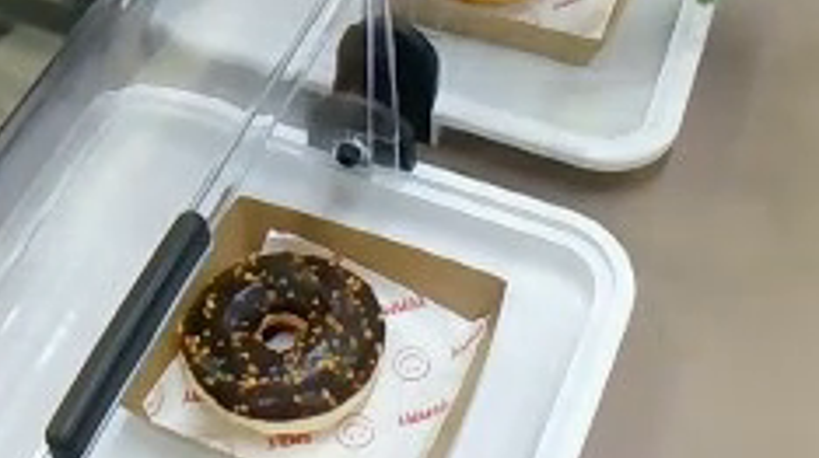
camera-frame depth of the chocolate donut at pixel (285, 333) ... 23.8 in.
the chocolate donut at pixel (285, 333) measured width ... 3.8 in.
